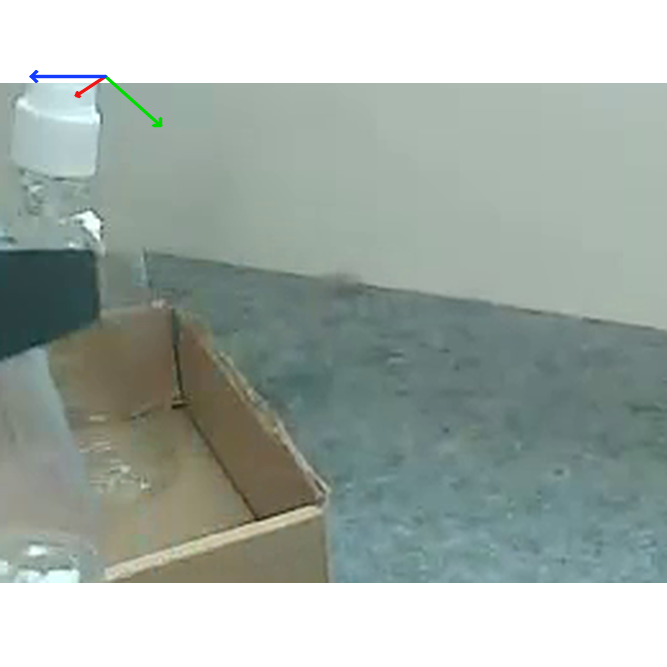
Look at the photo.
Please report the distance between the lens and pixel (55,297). Roughly 15.4 cm.
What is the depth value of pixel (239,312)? Roughly 50.9 cm.
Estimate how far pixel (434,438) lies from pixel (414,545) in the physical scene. Roughly 6.2 cm.
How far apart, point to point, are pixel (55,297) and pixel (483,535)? Roughly 22.2 cm.
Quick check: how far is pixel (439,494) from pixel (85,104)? Roughly 15.7 cm.
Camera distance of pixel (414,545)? Roughly 34.9 cm.
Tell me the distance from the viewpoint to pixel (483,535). Roughly 35.0 cm.
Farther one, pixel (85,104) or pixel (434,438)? Pixel (434,438).
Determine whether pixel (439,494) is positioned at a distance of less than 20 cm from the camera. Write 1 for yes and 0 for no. 0
